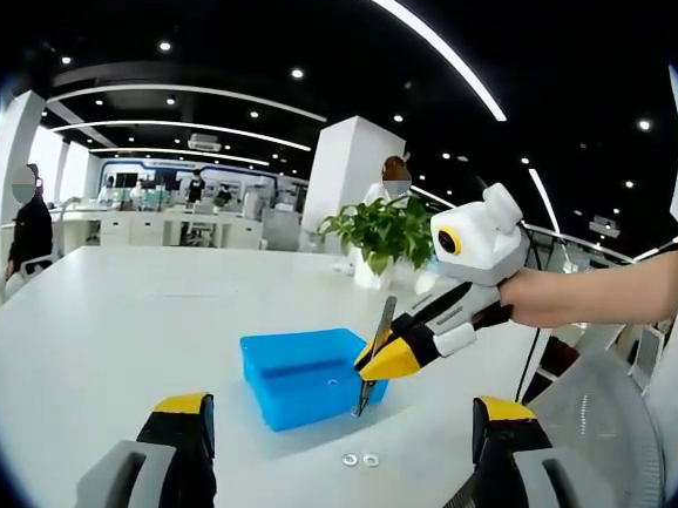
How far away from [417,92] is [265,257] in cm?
251.6

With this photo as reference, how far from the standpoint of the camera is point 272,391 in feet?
0.847

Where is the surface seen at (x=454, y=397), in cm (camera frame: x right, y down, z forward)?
(17.4, 21.1, 29.6)

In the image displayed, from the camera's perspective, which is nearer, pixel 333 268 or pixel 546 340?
pixel 546 340

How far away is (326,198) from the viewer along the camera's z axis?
325.3 cm

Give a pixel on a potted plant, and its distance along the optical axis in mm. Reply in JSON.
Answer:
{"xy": [385, 230], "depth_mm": 727}

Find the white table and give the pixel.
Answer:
[133, 325]

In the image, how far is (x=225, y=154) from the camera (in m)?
4.438

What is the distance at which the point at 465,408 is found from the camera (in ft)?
0.879

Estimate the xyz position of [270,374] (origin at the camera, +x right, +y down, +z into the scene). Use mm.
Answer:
(-91, 156, 287)

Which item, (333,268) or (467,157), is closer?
(333,268)

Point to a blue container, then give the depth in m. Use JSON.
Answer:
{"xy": [304, 378], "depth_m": 0.298}

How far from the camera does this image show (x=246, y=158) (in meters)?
4.589

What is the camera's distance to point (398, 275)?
3.879 feet

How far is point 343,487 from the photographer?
142mm

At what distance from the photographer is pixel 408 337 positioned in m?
0.185

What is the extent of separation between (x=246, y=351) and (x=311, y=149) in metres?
4.938

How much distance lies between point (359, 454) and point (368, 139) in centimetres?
341.0

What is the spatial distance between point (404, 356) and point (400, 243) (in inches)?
23.96
